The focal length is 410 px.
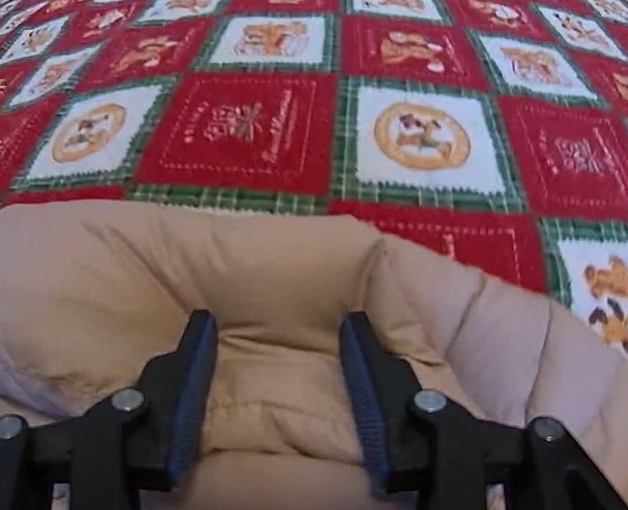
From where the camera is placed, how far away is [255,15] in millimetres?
284

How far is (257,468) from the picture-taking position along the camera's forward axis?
8.5 cm

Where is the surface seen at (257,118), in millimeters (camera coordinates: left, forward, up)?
(30, 208, 73)

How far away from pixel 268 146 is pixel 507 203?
0.119 meters

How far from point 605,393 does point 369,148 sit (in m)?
0.151

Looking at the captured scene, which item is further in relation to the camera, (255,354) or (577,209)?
(577,209)

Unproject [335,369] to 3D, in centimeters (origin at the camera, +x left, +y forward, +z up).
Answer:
(-0.6, 11.0, -3.2)

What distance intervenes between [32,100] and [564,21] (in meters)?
0.487

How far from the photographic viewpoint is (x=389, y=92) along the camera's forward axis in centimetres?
22.0

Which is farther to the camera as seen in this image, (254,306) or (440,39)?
(440,39)

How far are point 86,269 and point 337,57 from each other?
203 millimetres

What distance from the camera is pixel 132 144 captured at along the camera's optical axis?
8.00 inches

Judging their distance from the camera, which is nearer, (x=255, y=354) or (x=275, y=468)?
(x=275, y=468)

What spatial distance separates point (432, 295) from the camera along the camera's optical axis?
0.402 feet

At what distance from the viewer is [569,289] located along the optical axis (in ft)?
0.499

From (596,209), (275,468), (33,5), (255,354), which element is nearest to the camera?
(275,468)

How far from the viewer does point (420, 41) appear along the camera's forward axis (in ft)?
0.847

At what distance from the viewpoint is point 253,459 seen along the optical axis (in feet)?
0.286

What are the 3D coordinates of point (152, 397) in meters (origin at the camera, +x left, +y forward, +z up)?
(0.033, 0.078, -0.031)

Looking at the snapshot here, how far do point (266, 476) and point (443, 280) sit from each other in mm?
78

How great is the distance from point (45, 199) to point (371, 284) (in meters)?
0.178

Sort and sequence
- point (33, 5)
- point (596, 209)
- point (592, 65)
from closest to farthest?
1. point (596, 209)
2. point (592, 65)
3. point (33, 5)

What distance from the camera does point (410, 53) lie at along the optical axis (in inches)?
9.71
